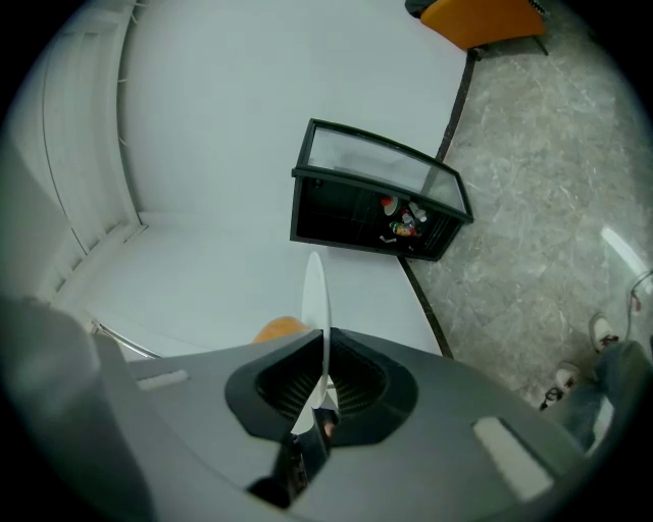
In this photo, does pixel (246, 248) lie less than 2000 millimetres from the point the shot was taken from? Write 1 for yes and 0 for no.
1
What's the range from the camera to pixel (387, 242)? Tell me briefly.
Estimated at 907 millimetres.
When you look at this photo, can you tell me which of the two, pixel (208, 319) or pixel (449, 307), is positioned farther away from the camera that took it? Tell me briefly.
Pixel (449, 307) sits farther back.
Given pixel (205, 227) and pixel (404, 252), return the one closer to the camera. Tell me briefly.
That's pixel (404, 252).
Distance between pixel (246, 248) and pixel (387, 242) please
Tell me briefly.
Somewhere around 965 millimetres.
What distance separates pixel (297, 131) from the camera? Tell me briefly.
It's about 735 millimetres away.
